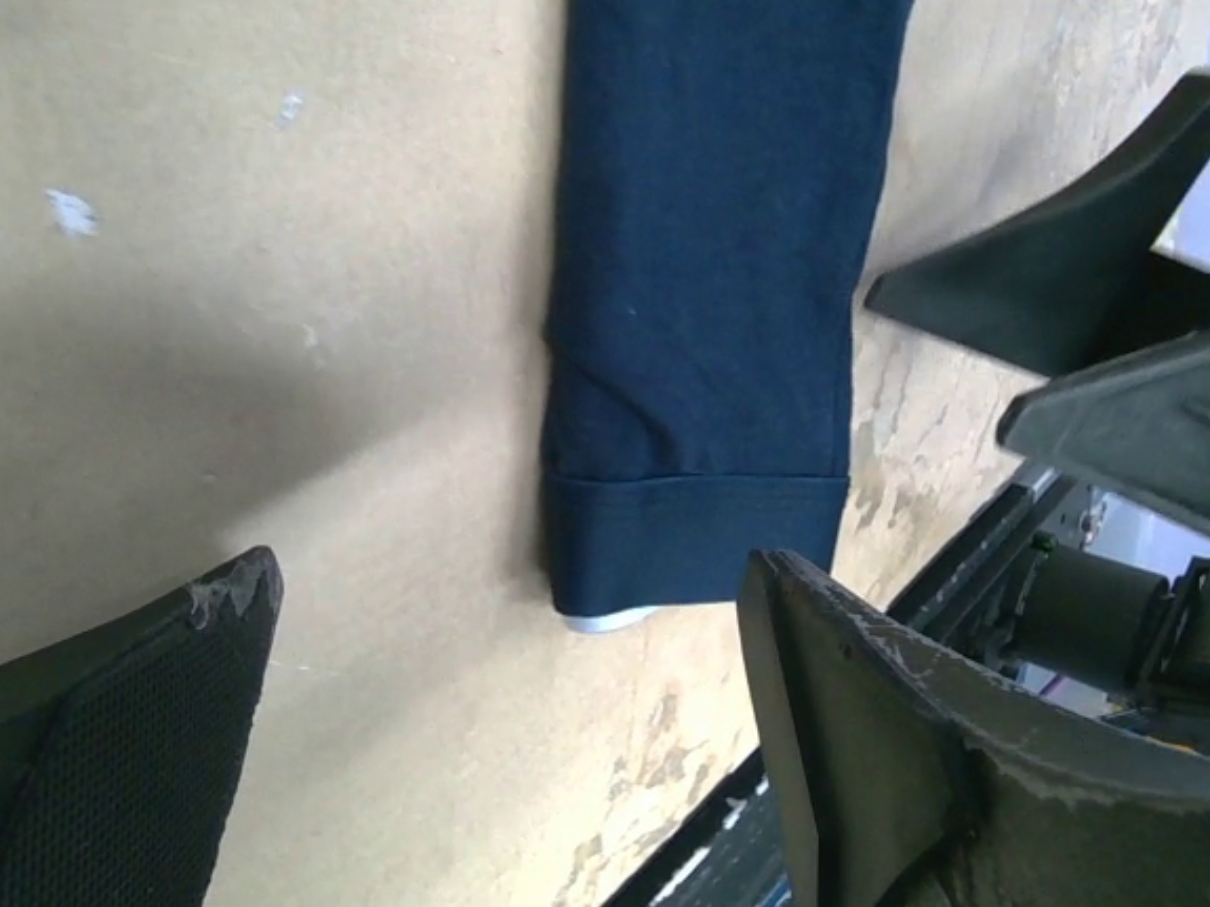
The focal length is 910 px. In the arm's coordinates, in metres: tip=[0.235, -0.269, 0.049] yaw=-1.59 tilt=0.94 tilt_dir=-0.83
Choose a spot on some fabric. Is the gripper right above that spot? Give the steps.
Fabric: pixel (737, 3)
Spot straight below the gripper: (385, 507)
Gap right in the image ≈ 0.076 m
Gap up in the image ≈ 0.098 m
Image right, in the arm's axes = (cos(yaw), sin(yaw)) = (cos(-1.59), sin(-1.59)) = (-0.019, -1.000)
Image up, in the arm's axes = (-sin(yaw), cos(yaw)) = (1.000, -0.019)
Move = gap right * image right + gap up * image up = 0.076 * (-0.019, -1.000) + 0.098 * (1.000, -0.019) = (0.097, -0.078) m
Goal = tip + move = (0.235, -0.269) + (0.097, -0.078) = (0.332, -0.347) m
Distance to move = sqrt(0.097^2 + (-0.078)^2) = 0.124 m
Lined up (within 0.02 m)? 0.124 >= 0.02, so no
